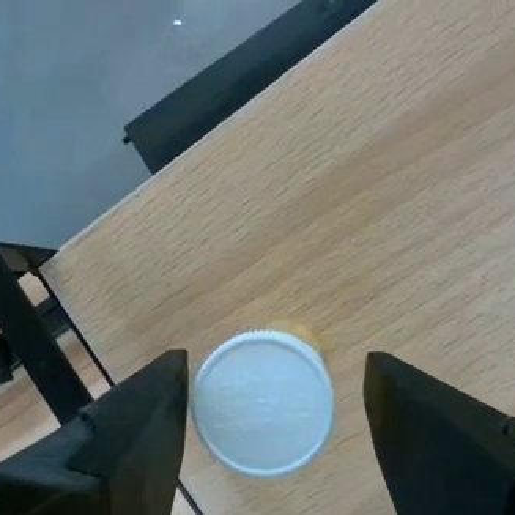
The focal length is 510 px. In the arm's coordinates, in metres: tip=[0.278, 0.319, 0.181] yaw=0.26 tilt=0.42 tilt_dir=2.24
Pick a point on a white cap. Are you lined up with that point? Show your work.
White cap: at (266, 400)
Where the gripper would land: (286, 376)
Gap right in the picture ≈ -0.001 m
Gap up in the picture ≈ -0.001 m
Picture right, in the arm's axes = (cos(yaw), sin(yaw)) = (cos(0.26), sin(0.26)) = (0.966, 0.257)
Picture up, in the arm's axes = (-sin(yaw), cos(yaw)) = (-0.257, 0.966)
Move = gap right × picture right + gap up × picture up = -0.001 × (0.966, 0.257) + (-0.001) × (-0.257, 0.966) = (-0.001, -0.001) m
Target = tip + move = (0.278, 0.319) + (-0.001, -0.001) = (0.277, 0.318) m
Distance to move = √((-0.001)² + (-0.001)²) = 0.001 m
Lined up (within 0.02 m)? 0.001 < 0.02, so yes
